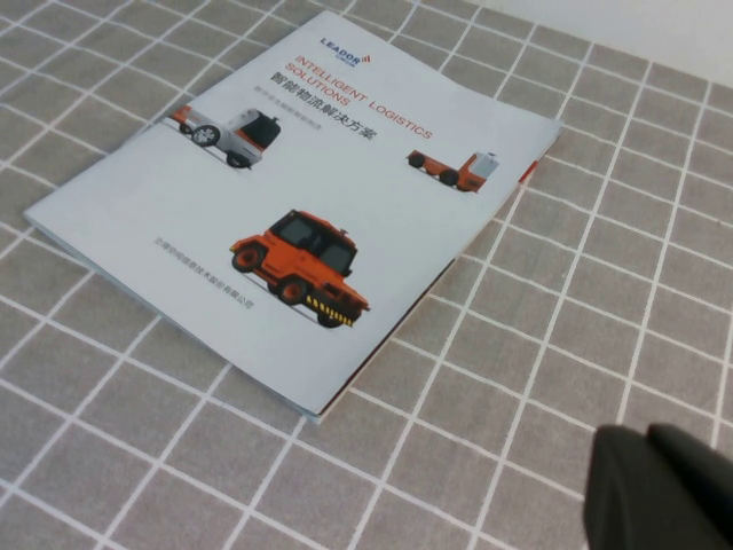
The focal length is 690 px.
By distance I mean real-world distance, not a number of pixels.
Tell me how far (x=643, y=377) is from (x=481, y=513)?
0.13 metres

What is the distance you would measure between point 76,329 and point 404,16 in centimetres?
37.5

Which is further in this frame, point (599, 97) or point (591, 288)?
point (599, 97)

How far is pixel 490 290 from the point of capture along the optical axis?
16.23 inches

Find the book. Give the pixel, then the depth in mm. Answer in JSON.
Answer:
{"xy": [305, 194], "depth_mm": 439}

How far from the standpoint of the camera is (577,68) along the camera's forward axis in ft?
1.84

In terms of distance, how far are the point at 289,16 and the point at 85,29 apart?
154mm

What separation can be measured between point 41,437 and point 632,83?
19.22 inches

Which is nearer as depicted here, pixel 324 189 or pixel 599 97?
pixel 324 189

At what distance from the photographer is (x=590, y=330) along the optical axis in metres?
0.40

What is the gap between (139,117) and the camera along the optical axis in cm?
46.8

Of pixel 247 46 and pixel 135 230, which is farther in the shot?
pixel 247 46

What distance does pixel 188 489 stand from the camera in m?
0.32

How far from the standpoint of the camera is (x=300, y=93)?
1.633ft

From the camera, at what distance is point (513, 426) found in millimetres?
359

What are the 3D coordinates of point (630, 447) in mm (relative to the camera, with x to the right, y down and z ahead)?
(40, 24, 105)

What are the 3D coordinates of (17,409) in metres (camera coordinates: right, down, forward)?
(-0.165, 0.057, 0.335)

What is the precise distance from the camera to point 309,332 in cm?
37.7
